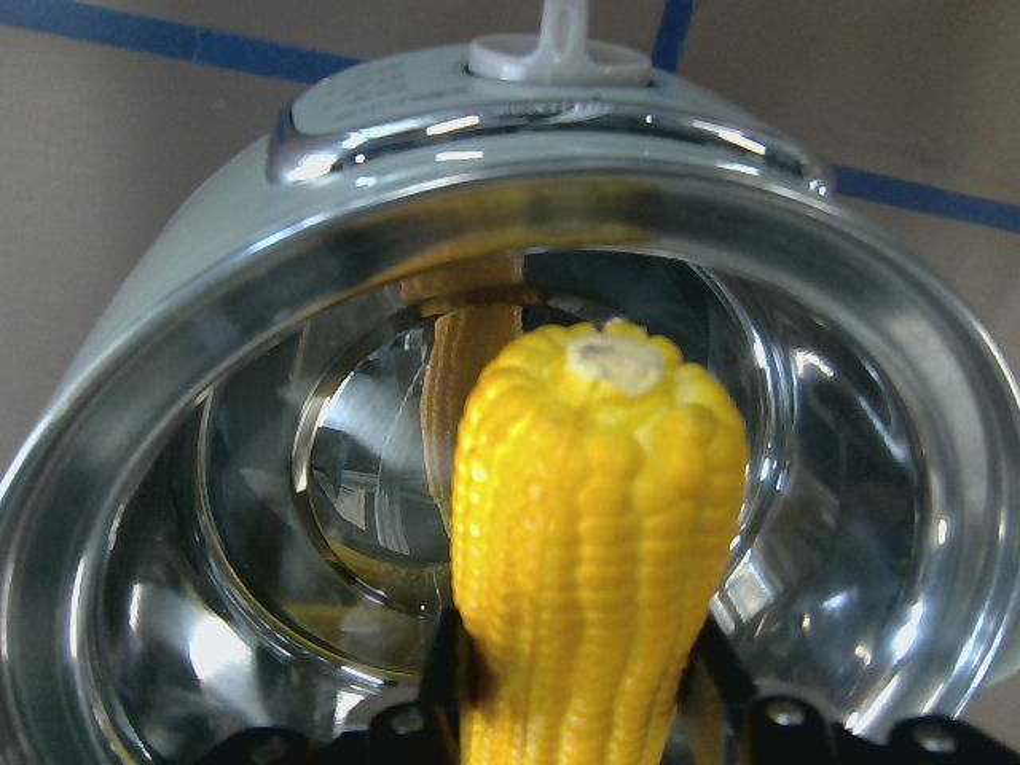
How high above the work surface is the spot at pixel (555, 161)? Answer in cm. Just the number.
12.9

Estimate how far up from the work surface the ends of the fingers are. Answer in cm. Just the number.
14.0

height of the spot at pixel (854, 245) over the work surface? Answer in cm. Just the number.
13.1

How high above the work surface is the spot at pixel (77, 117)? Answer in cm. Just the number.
0.0

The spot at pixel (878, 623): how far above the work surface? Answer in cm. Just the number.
11.5

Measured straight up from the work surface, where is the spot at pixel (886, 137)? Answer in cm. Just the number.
0.0

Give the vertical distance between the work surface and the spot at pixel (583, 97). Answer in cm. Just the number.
10.8

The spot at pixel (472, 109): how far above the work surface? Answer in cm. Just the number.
11.0

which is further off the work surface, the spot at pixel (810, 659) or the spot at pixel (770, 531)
spot at pixel (810, 659)

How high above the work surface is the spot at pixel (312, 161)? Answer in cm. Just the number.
11.4

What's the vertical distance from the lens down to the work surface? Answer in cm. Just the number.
25.3

